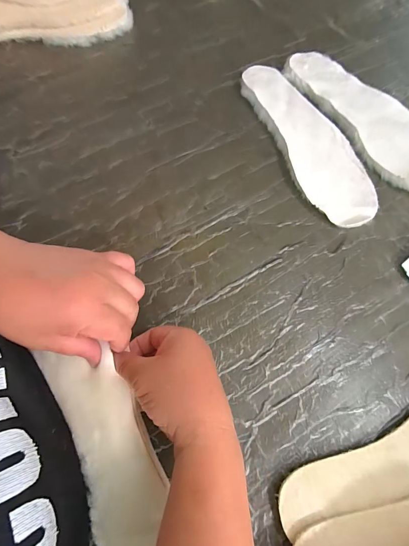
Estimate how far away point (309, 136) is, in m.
0.404
